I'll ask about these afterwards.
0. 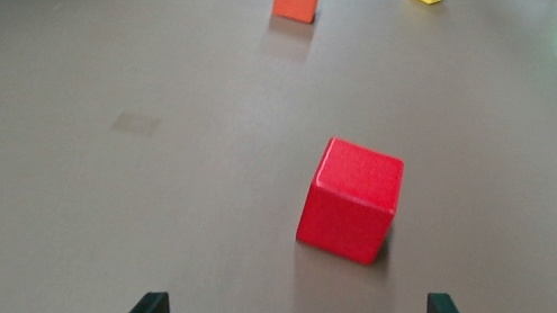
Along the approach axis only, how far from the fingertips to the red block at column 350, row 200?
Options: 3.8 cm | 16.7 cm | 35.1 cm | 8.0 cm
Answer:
8.0 cm
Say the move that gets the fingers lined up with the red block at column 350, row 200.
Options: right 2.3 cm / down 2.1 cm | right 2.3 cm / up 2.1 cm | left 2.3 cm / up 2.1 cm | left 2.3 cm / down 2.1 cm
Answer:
right 2.3 cm / up 2.1 cm
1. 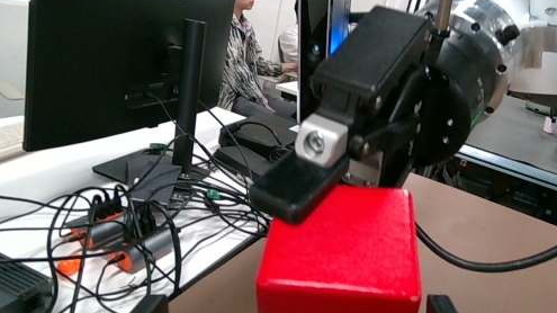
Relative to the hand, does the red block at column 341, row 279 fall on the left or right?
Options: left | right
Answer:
right
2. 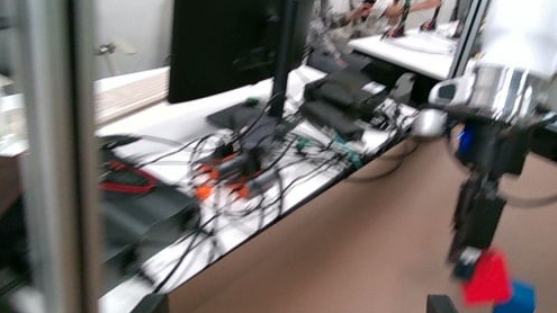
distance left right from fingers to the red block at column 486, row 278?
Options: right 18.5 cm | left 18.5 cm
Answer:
right 18.5 cm
